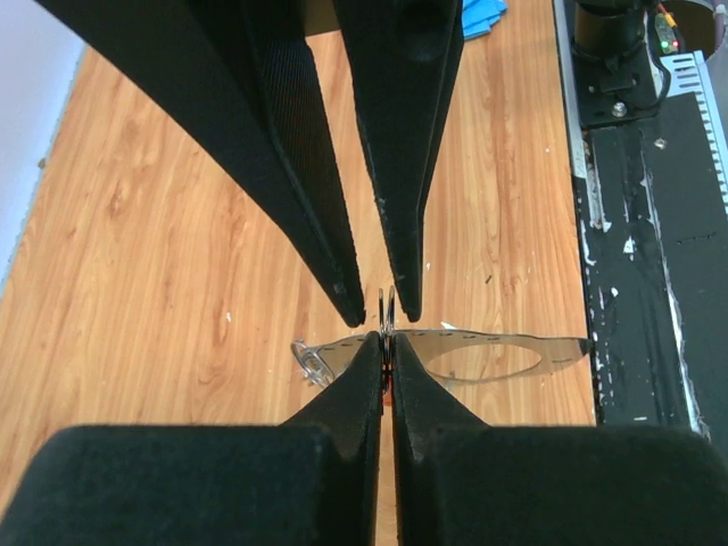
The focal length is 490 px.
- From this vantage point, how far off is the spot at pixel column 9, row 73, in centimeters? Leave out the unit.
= 72.1
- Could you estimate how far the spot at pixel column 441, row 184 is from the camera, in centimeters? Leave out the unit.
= 49.9
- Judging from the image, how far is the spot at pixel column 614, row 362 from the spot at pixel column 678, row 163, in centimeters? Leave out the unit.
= 19.2
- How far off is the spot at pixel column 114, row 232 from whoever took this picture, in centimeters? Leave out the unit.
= 63.2
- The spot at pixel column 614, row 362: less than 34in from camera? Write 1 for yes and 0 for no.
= 1
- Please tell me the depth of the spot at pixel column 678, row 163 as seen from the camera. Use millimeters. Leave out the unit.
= 423
